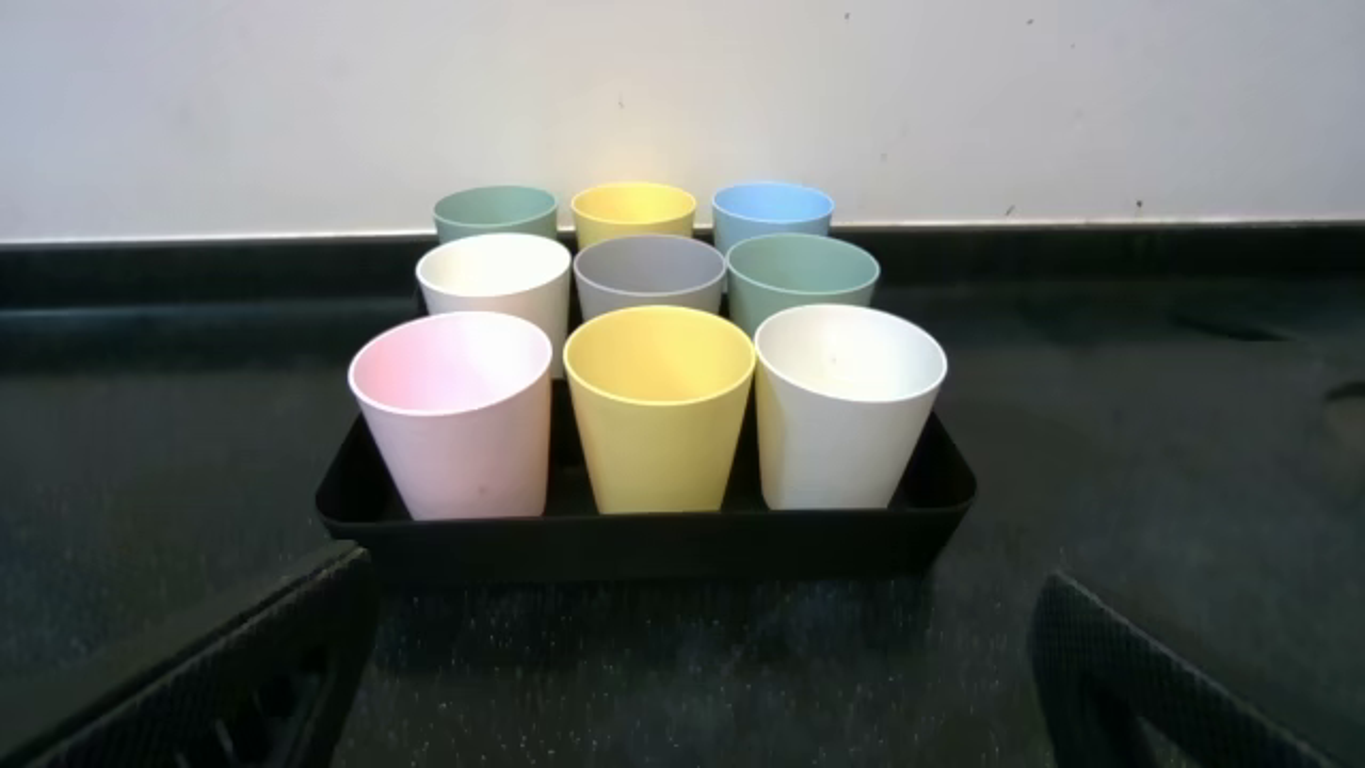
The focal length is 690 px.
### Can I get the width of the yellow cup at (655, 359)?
67 millimetres.

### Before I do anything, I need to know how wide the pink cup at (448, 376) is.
69 millimetres.

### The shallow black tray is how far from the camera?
278 millimetres.

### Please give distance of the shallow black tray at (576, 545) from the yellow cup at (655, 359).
90 millimetres.

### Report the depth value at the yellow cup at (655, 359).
315 millimetres.

